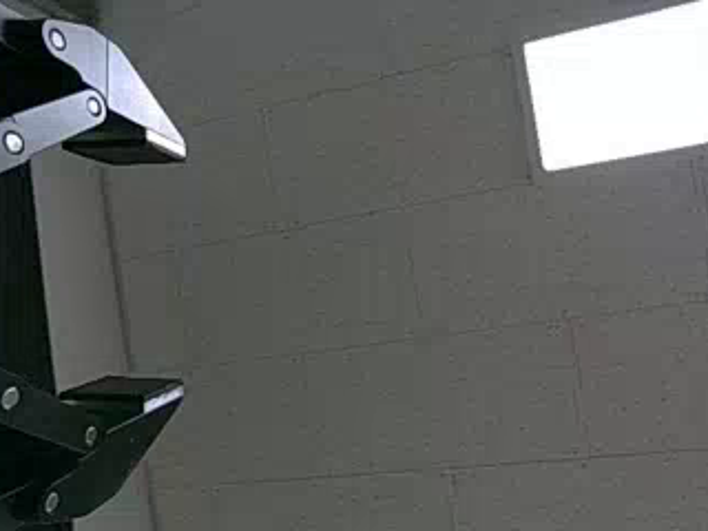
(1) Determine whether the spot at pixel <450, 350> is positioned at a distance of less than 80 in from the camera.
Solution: yes
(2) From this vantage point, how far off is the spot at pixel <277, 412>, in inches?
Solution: 45.6 in
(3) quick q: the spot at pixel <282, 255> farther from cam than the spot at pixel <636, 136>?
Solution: yes
